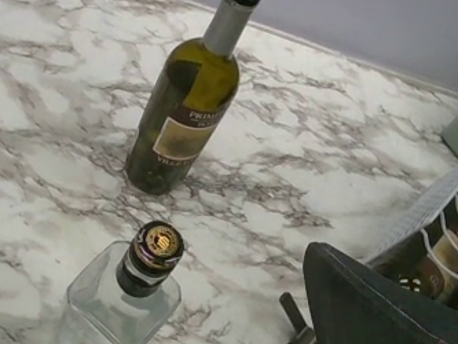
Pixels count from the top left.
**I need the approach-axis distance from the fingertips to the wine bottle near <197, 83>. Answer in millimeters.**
around 307 mm

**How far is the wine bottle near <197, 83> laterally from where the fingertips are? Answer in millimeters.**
32 mm to the right

